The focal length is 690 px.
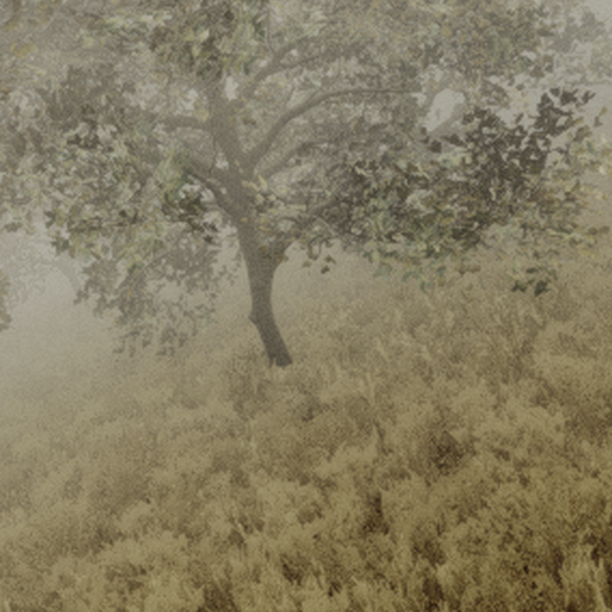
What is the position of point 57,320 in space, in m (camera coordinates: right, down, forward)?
(-9.73, 0.56, 25.77)

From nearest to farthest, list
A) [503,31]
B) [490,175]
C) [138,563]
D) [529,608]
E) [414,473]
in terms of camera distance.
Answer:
[529,608], [138,563], [414,473], [490,175], [503,31]

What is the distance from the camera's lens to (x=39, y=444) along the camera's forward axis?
9806 millimetres

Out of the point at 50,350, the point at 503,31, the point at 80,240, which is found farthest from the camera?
the point at 50,350

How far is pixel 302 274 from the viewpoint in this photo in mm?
17608

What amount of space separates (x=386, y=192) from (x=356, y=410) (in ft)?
8.38

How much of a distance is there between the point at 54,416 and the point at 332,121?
7.10 m

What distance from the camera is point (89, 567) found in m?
6.19

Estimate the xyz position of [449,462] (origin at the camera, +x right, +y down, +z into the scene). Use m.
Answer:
(1.28, 1.45, 7.28)

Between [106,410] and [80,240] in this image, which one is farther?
[106,410]

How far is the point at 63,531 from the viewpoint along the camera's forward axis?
290 inches

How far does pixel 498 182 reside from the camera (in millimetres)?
8839

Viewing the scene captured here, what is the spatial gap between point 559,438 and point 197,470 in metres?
3.37

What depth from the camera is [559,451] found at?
635 cm

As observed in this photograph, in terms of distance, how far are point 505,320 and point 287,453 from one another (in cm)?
346

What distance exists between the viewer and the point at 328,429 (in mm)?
7372

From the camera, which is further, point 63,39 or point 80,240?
point 63,39

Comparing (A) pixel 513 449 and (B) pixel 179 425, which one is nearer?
(A) pixel 513 449

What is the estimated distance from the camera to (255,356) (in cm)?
1061

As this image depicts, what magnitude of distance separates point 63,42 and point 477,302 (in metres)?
7.25

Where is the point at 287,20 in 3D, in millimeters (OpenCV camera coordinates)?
(-265, -3845, 8985)

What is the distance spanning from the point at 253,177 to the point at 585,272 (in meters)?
5.02

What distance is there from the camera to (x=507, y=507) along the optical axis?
580cm
